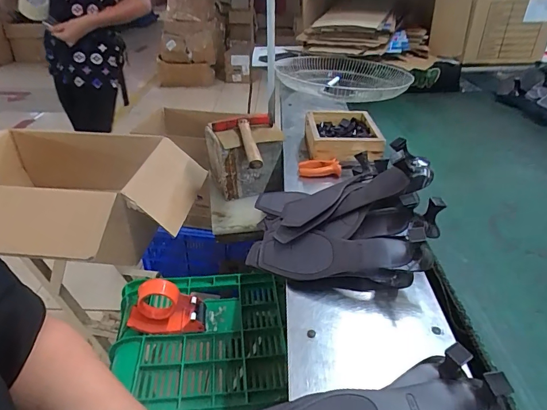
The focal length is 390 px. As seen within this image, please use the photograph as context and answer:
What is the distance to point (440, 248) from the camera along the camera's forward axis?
0.647 m

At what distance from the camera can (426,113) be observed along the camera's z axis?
44.98 inches

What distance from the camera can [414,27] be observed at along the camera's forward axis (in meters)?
1.619

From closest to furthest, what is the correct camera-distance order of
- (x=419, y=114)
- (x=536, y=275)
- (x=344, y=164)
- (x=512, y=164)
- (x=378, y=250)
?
(x=378, y=250)
(x=536, y=275)
(x=344, y=164)
(x=512, y=164)
(x=419, y=114)

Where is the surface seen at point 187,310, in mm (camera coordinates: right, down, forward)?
(-173, 212, 775)

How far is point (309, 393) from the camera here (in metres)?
0.409

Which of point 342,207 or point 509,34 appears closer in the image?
point 342,207

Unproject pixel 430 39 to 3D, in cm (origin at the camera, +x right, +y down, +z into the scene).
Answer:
(62.0, -65.6, 158.0)

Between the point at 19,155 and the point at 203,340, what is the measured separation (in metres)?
0.877

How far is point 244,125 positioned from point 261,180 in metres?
0.140

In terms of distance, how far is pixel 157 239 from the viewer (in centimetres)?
166.2

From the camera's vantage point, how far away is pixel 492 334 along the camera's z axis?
51.3cm

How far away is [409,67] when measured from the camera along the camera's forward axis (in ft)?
5.348

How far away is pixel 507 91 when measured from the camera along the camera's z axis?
138.4 centimetres

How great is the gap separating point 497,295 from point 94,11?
1916 mm

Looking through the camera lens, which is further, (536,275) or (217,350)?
(217,350)

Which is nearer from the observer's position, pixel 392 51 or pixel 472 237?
pixel 472 237

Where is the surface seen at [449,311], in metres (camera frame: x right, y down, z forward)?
(0.234, 0.142, 0.532)

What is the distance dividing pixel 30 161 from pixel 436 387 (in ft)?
4.064

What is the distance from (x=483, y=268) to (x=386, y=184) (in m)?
0.211

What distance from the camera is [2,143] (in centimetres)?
116.0

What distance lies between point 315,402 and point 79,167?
3.348 ft

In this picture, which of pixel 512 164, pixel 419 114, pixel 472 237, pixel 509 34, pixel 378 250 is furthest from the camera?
pixel 509 34
